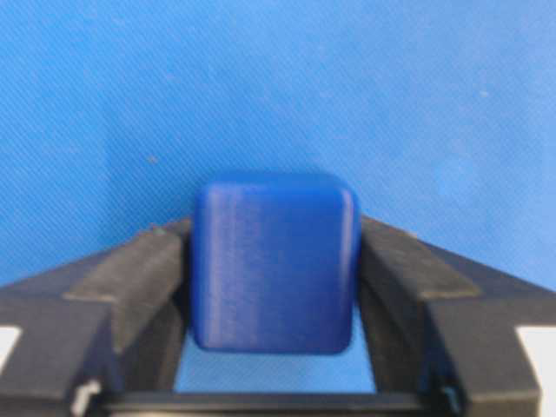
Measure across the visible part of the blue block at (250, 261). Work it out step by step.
Real span ~ 3.8 cm
Edge pixels: (191, 260), (356, 265)
Span in pixels = sqrt((356 - 191)**2 + (265 - 260)**2) = 165 px
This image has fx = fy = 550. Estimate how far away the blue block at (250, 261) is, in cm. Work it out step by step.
Depth = focal length * real span / span in pixels = 550 * 3.8 / 165 = 12.7 cm
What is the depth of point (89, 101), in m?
0.155
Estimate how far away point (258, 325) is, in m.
0.128
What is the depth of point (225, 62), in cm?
15.4
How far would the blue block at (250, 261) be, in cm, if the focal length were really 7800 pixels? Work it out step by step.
Depth = focal length * real span / span in pixels = 7800 * 3.8 / 165 = 179.6 cm
